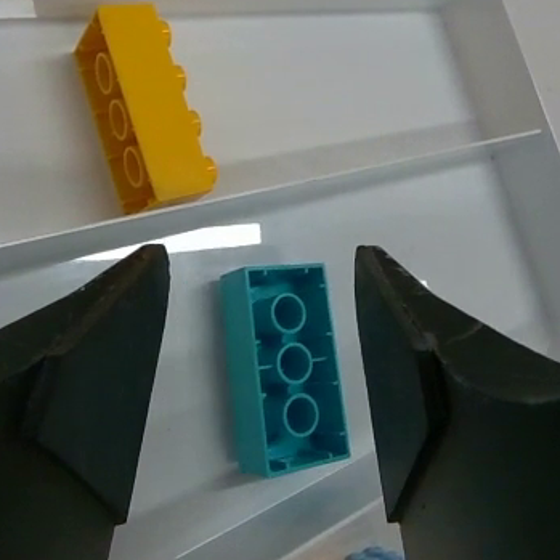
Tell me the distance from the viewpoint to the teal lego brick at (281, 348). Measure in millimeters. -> 200 millimeters
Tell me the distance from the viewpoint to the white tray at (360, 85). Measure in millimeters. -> 279 millimeters
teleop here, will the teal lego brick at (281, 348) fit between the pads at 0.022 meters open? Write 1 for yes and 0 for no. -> 0
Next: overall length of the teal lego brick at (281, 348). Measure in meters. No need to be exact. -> 0.06 meters
